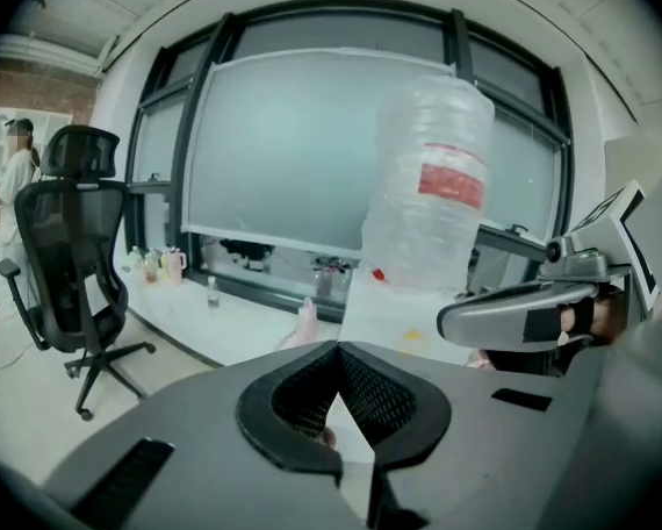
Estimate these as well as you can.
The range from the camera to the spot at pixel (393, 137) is 0.293 meters.
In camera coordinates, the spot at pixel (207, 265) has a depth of 1.236 meters.
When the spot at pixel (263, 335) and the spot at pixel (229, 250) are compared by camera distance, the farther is the spot at pixel (229, 250).
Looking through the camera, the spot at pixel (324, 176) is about 0.840 meters away.
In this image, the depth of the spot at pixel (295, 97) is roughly 0.722 meters.
